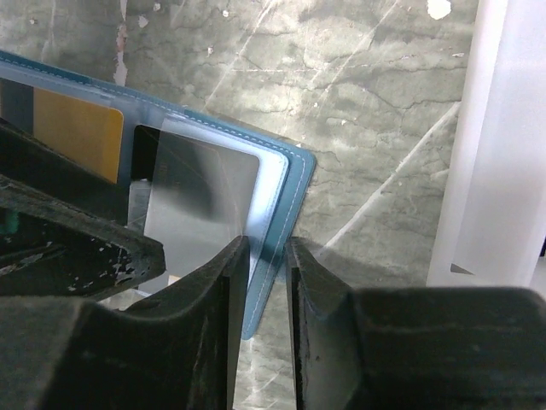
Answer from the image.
What is the depth value of the point at (171, 88)?
Options: 3 inches | 6 inches
Answer: 6 inches
How much is the distance from the point at (13, 132) to the point at (110, 72)?
Options: 2 inches | 1 inch
Answer: 2 inches
Is the point at (110, 72) or the point at (13, 132) the nearer one?
Options: the point at (13, 132) | the point at (110, 72)
Answer: the point at (13, 132)
Please estimate how far the point at (171, 88) lies from the point at (350, 266).
Options: 2 inches | 1 inch | 4 inches | 9 inches
Answer: 4 inches
Guess how far the point at (492, 240) is from the lens. Report lengths in inches. Round it.
Answer: 4 inches
Depth to the point at (374, 31), please.
Options: 9 inches | 18 inches | 5 inches
Answer: 5 inches
How far does the point at (350, 266) lie from the point of view of this shot?
Options: 2 inches | 6 inches | 1 inch | 3 inches
Answer: 6 inches
Tell me how far it is between the point at (377, 150) and the point at (492, 240). Report lengths in inches. Round it.
Answer: 2 inches
